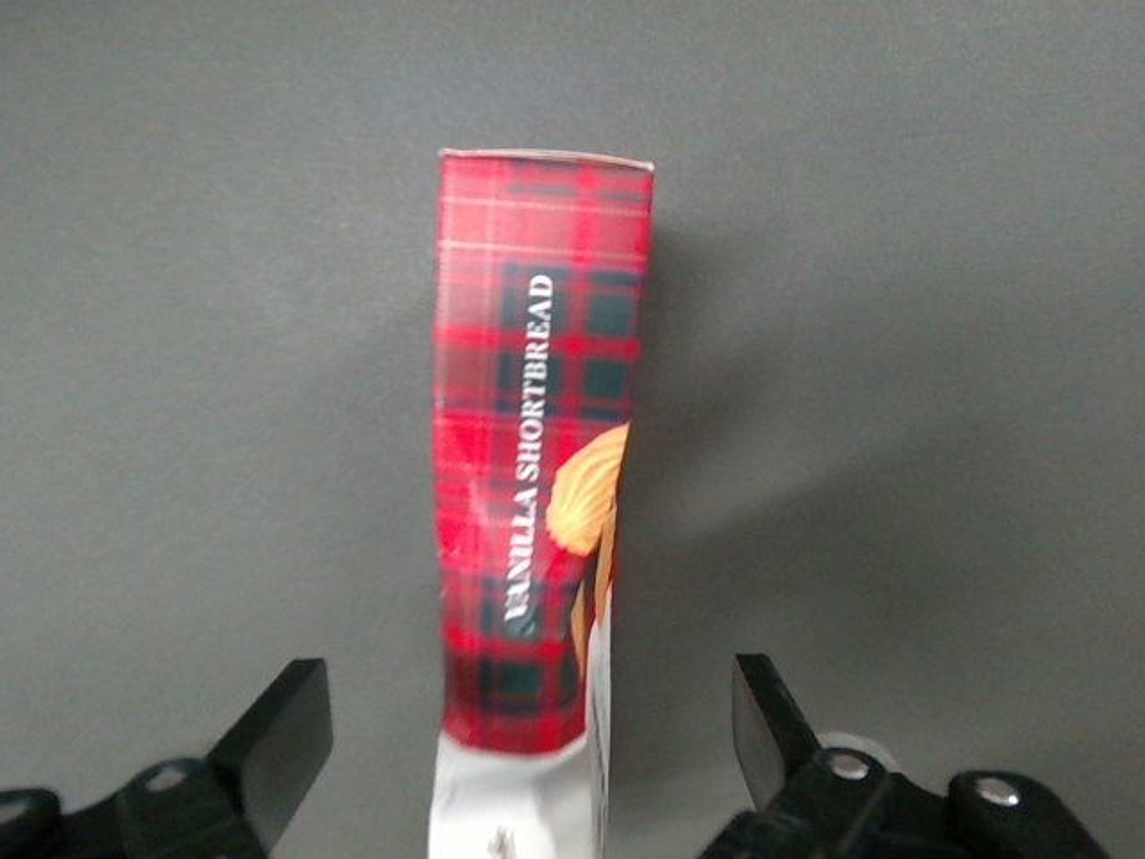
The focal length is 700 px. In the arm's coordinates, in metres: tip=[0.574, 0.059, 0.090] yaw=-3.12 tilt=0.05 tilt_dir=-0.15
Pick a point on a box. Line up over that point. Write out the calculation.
Box: at (535, 466)
Spot straight below the gripper: (526, 661)
Offset right in the image ~ 0.005 m
Offset up in the image ~ 0.051 m
Image right, in the arm's axes = (cos(yaw), sin(yaw)) = (cos(-3.12), sin(-3.12)) = (-1.000, -0.022)
Image up, in the arm's axes = (-sin(yaw), cos(yaw)) = (0.022, -1.000)
Move = offset right * image right + offset up * image up = 0.005 * (-1.000, -0.022) + 0.051 * (0.022, -1.000) = (-0.004, -0.051) m
New position = tip + move = (0.574, 0.059) + (-0.004, -0.051) = (0.570, 0.008) m
Length of the move = sqrt((-0.004)**2 + (-0.051)**2) = 0.051 m
Lined up before moving (within 0.02 m)? 0.051 >= 0.02, so no
